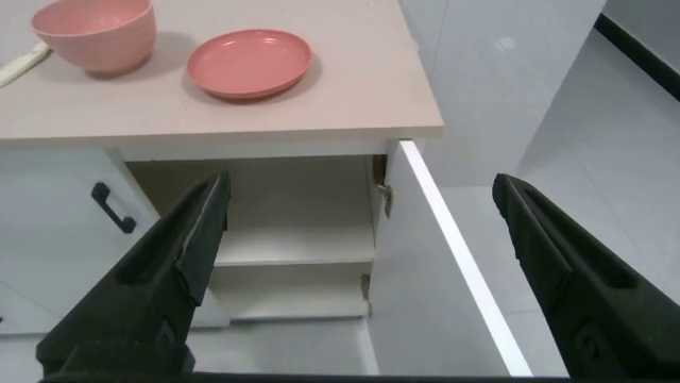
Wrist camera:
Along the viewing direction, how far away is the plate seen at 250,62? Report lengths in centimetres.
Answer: Maybe 49.5cm.
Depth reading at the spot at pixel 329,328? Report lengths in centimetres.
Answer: Estimated at 97.7cm.
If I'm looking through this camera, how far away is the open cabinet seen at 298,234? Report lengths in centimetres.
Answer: The camera is 74.4cm from the open cabinet seen at 298,234.
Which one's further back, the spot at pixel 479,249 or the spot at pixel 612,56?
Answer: the spot at pixel 612,56
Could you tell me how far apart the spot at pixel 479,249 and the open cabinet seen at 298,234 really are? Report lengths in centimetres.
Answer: Estimated: 69.1cm.
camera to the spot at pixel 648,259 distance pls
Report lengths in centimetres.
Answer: Somewhere near 114.7cm.
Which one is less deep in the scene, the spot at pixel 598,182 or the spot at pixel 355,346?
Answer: The nearer one is the spot at pixel 355,346.
